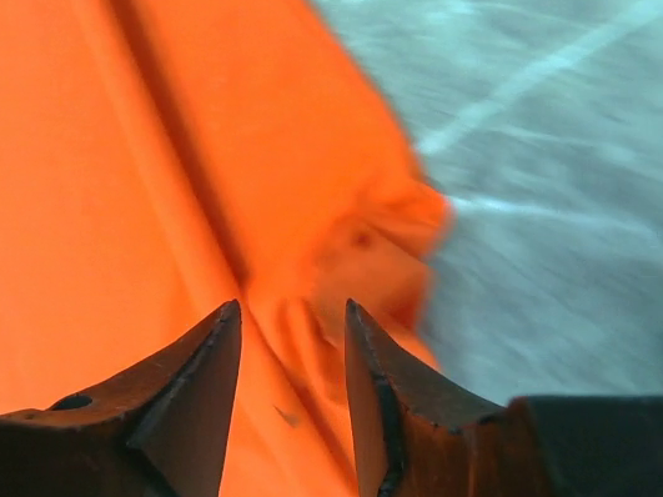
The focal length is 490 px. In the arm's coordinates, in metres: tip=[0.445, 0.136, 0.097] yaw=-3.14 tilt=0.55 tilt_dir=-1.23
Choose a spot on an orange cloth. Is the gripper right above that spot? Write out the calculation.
Orange cloth: pixel (144, 142)
Going straight down, the gripper lands at: (322, 253)
Offset right in the picture ≈ -0.087 m
Offset up in the picture ≈ 0.038 m
Picture right, in the arm's axes = (cos(yaw), sin(yaw)) = (cos(-3.14), sin(-3.14)) = (-1.000, -0.002)
Picture up, in the arm's axes = (-sin(yaw), cos(yaw)) = (0.002, -1.000)
Move = offset right · picture right + offset up · picture up = -0.087 · (-1.000, -0.002) + 0.038 · (0.002, -1.000) = (0.087, -0.038) m
New position = tip + move = (0.445, 0.136) + (0.087, -0.038) = (0.532, 0.098) m
Distance to move = √(0.087² + (-0.038)²) = 0.095 m
Lined up (within 0.02 m)? 0.095 ≥ 0.02, so no
